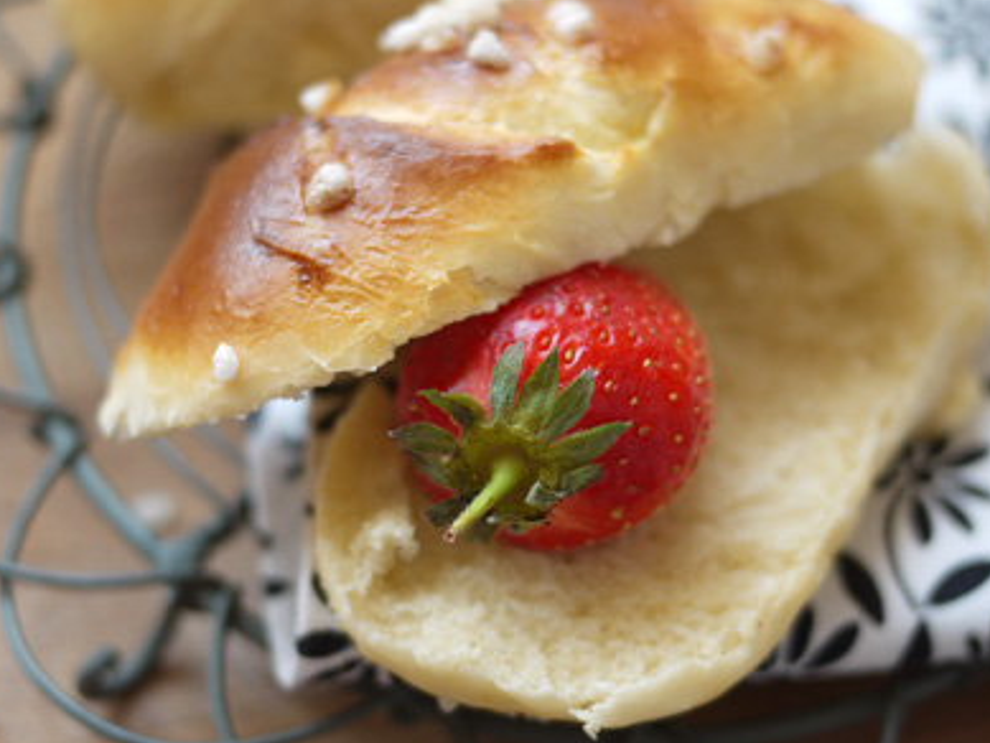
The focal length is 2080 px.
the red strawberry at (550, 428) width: 0.035m.
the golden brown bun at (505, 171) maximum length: 0.096m.
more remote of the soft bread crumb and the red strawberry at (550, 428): The soft bread crumb.
